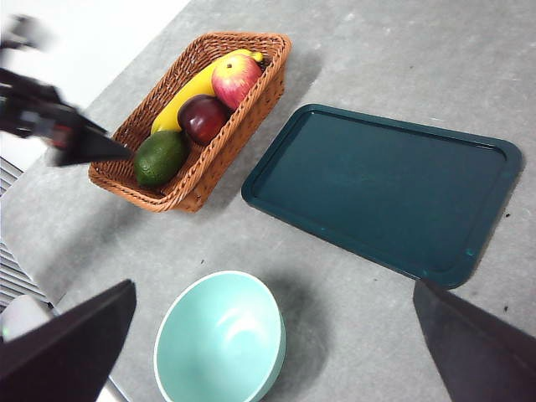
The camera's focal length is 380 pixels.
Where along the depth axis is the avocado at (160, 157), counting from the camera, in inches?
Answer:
About 19.5in
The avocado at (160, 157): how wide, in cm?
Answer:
About 6.7cm
